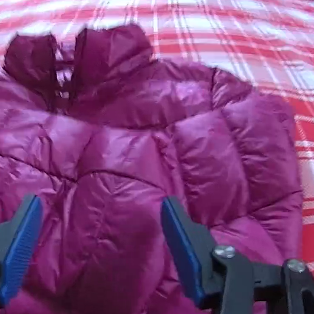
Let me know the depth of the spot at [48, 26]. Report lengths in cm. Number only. 41.9
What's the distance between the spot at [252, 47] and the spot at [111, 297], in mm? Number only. 394
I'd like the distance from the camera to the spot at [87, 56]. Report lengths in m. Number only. 0.229
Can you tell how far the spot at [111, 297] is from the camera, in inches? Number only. 4.8
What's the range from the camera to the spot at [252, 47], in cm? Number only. 37.5
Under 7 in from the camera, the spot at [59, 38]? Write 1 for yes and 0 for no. 0
